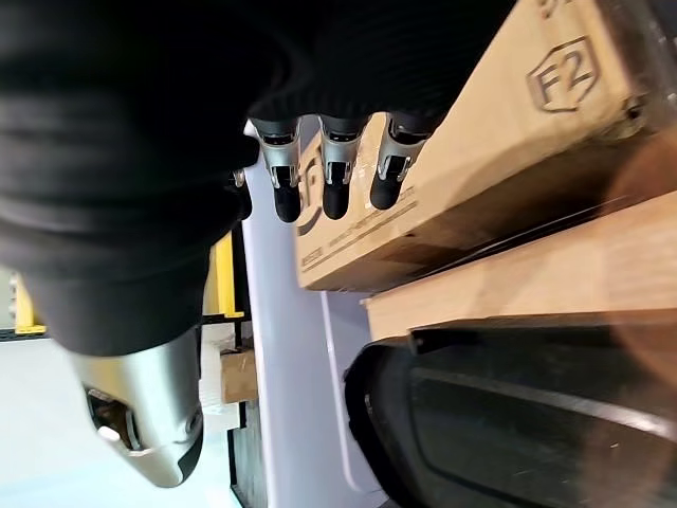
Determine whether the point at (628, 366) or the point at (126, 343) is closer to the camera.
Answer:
the point at (126, 343)
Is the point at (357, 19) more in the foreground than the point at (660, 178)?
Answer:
yep
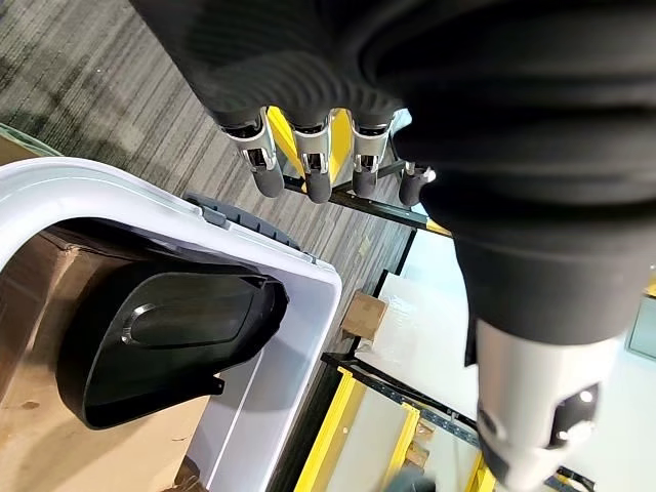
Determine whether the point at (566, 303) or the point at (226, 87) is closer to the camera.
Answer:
the point at (566, 303)
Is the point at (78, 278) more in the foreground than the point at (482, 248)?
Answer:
nope
